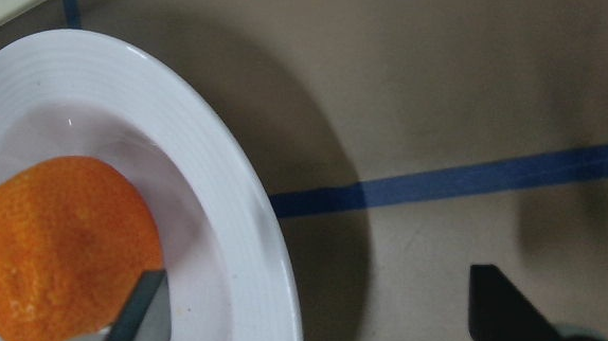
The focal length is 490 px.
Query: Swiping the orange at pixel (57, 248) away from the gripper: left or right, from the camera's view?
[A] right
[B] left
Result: [B]
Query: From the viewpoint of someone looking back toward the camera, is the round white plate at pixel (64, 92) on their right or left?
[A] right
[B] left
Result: [A]
